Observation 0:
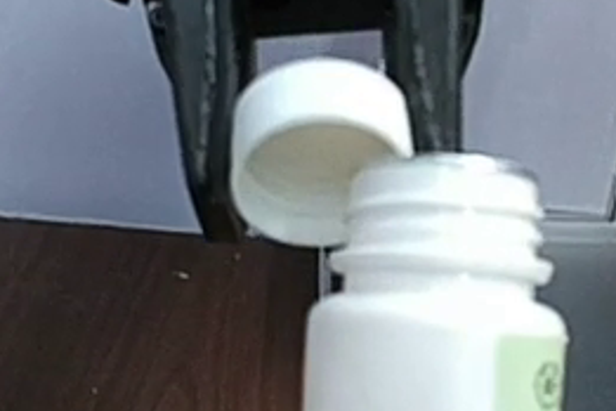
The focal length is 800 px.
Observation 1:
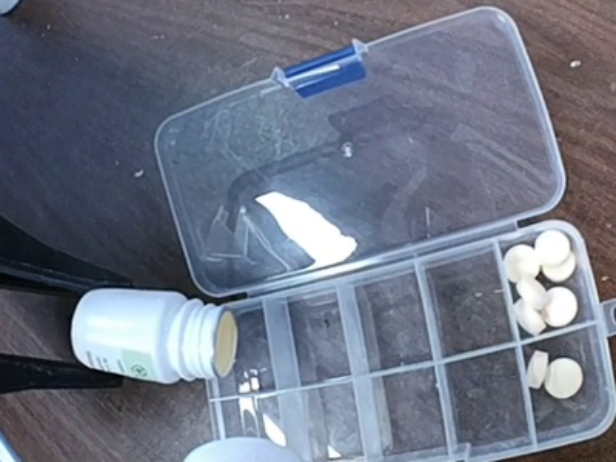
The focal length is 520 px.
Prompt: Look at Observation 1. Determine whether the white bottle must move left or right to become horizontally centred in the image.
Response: right

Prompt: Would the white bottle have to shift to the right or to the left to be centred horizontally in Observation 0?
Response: left

